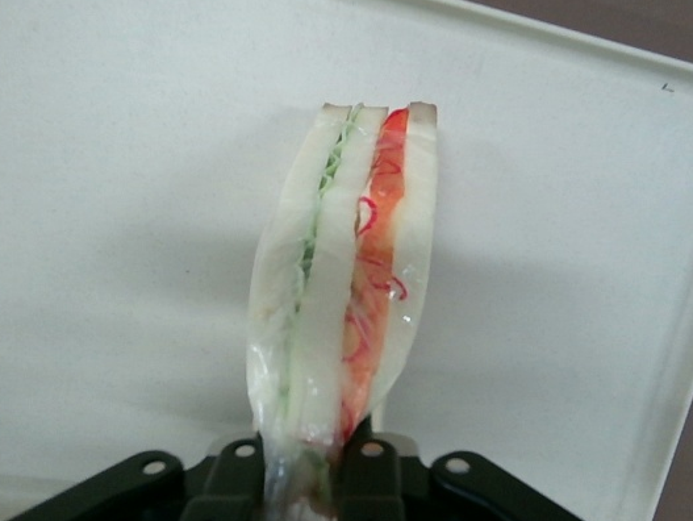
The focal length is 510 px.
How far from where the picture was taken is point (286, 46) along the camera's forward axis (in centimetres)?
21.2

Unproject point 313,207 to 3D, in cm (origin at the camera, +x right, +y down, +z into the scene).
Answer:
(-1.0, -1.6, 15.0)

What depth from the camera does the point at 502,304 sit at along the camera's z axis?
0.243 meters

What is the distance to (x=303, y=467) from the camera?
0.386 feet

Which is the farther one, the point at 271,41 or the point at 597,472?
the point at 597,472

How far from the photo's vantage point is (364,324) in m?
0.132

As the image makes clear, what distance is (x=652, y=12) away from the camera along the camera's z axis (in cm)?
22.0

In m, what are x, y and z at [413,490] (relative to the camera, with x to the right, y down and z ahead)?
(0.015, 0.050, 0.111)

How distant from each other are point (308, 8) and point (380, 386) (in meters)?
0.161

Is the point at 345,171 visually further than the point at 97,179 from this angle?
No

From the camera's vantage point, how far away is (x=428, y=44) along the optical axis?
0.216m

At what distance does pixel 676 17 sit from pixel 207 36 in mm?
208

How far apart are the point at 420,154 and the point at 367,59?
0.076 metres

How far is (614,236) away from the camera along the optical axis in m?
0.240

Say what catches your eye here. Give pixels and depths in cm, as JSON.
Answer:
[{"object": "sandwich", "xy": [342, 292], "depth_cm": 13.3}, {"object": "cream tray", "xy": [96, 149], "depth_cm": 21.5}]

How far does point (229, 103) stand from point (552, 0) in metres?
0.147

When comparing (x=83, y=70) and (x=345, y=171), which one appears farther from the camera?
(x=83, y=70)

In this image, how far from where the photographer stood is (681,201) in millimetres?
239
